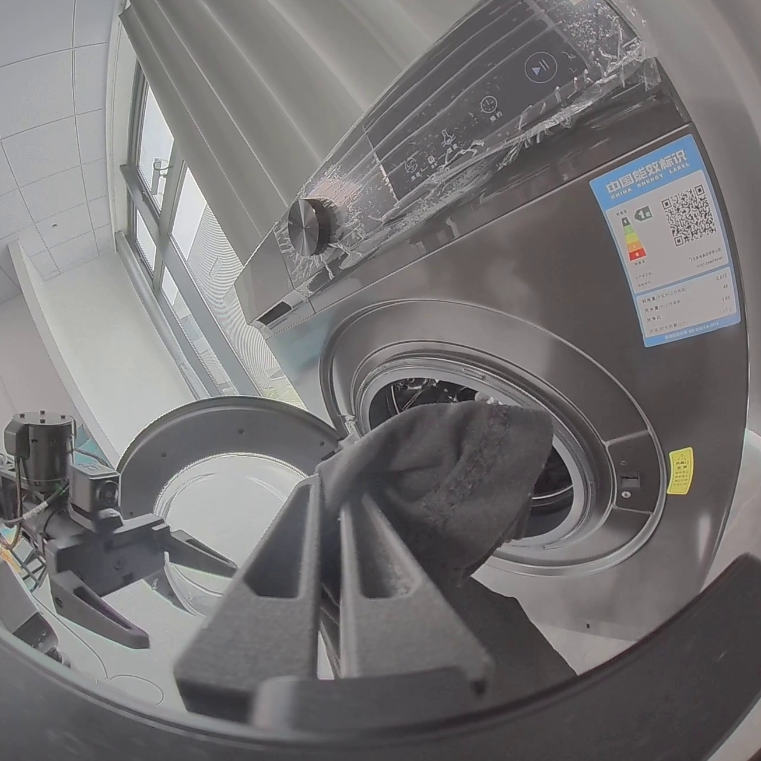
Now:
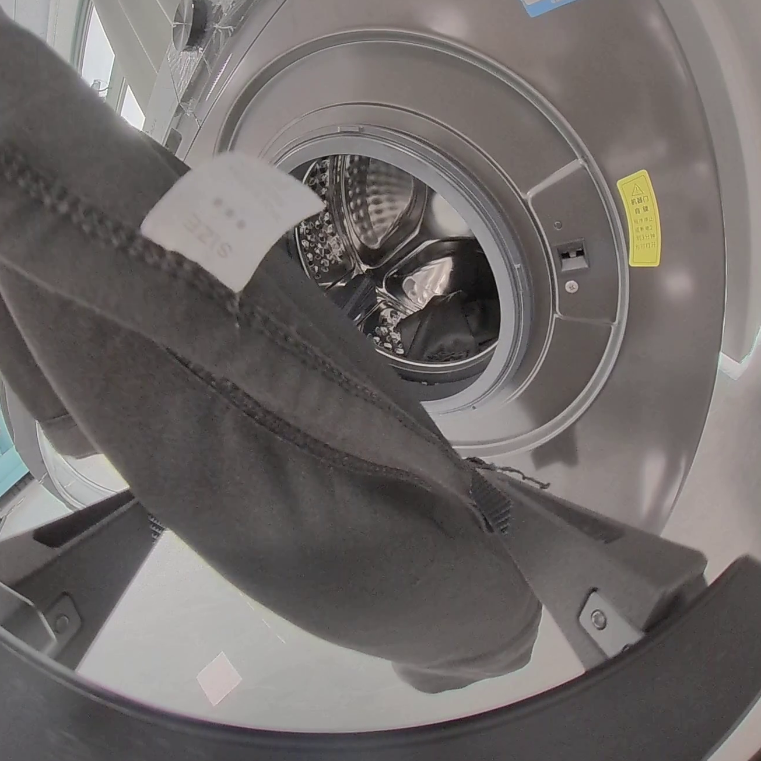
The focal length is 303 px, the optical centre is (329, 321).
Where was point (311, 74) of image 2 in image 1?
[436, 317]
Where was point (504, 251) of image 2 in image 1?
[581, 467]
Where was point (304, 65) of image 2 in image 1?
[431, 309]
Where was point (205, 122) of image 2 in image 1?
[321, 311]
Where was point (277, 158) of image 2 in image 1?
[392, 359]
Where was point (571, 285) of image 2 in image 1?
[626, 493]
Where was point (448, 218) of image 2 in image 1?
hidden
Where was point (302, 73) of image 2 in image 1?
[428, 313]
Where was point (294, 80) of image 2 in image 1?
[418, 315]
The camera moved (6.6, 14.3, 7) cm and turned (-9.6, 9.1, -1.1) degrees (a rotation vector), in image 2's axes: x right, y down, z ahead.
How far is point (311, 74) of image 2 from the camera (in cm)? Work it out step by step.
In image 1: (436, 317)
Lens distortion: too large to triangulate
Estimated depth ≈ 19.3 cm
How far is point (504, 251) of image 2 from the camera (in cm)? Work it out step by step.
In image 1: (581, 467)
Lens distortion: too large to triangulate
Estimated depth ≈ 18.4 cm
